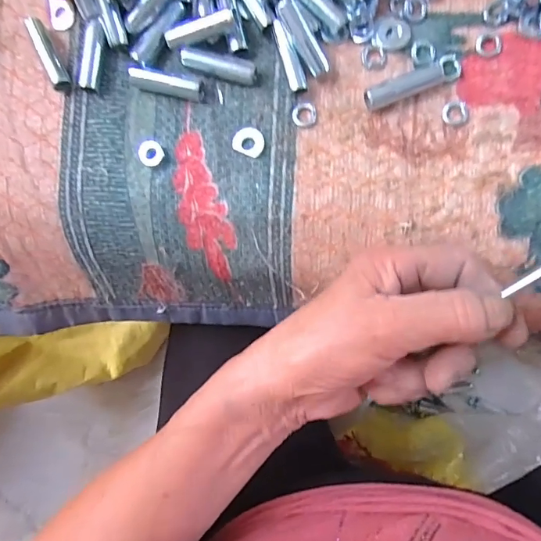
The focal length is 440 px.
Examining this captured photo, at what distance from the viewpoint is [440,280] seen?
0.22 m

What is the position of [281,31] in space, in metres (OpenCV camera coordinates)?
(0.006, -0.134, 0.247)

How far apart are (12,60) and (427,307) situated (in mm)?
275

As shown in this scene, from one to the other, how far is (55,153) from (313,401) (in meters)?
0.21

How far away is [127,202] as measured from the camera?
0.858 feet

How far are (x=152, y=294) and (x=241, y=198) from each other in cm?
10.2

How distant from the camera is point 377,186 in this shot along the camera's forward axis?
24.7cm

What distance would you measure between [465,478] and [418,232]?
1.292 ft

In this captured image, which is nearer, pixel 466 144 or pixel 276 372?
pixel 276 372

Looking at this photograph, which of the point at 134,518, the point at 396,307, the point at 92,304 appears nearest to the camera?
the point at 396,307

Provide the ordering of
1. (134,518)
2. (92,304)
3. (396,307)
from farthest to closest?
(92,304) > (134,518) > (396,307)

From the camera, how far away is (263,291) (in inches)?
11.52

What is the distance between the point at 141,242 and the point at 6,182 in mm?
87

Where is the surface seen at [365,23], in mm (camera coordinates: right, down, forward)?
(53, -139, 248)

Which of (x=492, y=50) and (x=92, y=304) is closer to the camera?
(x=492, y=50)

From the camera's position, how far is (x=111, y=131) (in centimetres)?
26.3

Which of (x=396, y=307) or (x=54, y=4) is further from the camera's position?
(x=54, y=4)

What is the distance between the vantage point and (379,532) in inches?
10.51

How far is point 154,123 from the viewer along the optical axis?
10.35 inches

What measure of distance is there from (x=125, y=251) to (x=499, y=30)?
0.824 ft

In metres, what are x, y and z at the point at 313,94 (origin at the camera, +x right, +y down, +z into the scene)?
(0.025, -0.102, 0.256)

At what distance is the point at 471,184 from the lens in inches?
9.53

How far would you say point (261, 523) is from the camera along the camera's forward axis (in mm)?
292
